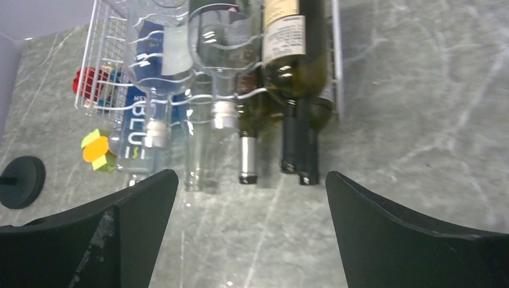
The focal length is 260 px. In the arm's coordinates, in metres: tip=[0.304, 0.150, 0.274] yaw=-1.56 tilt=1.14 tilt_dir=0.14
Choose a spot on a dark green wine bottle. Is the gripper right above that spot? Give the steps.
Dark green wine bottle: at (296, 48)
Where the gripper would land: (303, 198)
Gap right in the image ~ 0.020 m (measured in the arm's xy plane; from this camera angle, the point appears left of the landing spot)
Gap up in the image ~ 0.140 m
Image right, in the arm's axes = (cos(yaw), sin(yaw)) = (cos(-1.56), sin(-1.56)) = (0.011, -1.000)
Image up, in the arm's axes = (-sin(yaw), cos(yaw)) = (1.000, 0.011)
Move = gap right * image right + gap up * image up = 0.020 * (0.011, -1.000) + 0.140 * (1.000, 0.011) = (0.140, -0.018) m
Goal = tip + move = (0.304, 0.150) + (0.140, -0.018) = (0.444, 0.132) m
Distance to move = sqrt(0.140**2 + (-0.018)**2) = 0.141 m
Lined up (within 0.02 m)? 0.141 >= 0.02, so no
